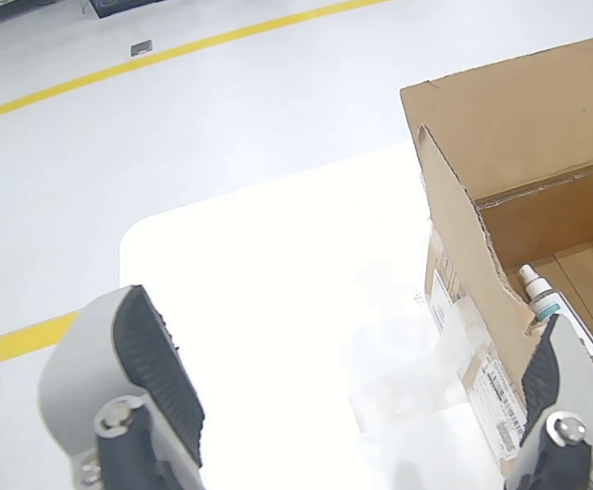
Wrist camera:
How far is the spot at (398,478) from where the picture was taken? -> About 14.8 inches.
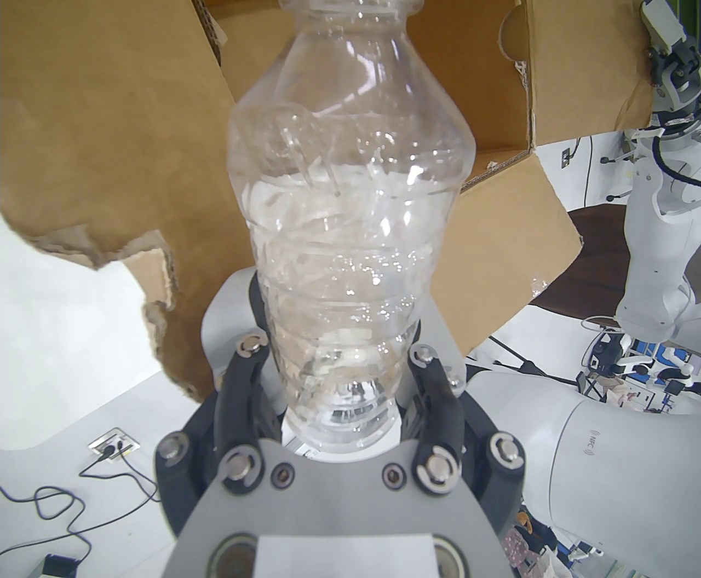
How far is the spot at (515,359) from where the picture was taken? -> About 91.8 inches.
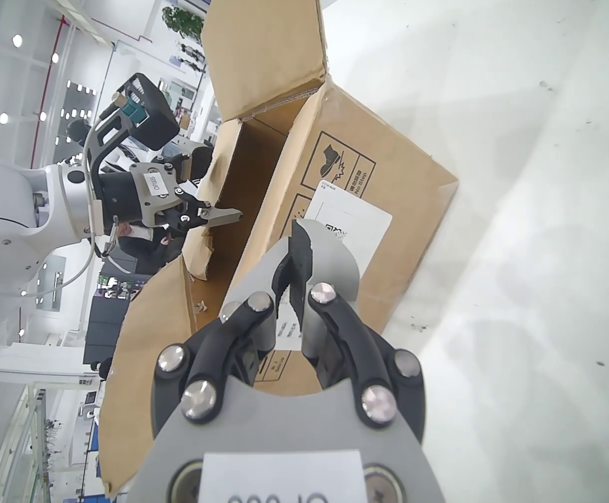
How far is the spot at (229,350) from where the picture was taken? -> About 2.7 inches.
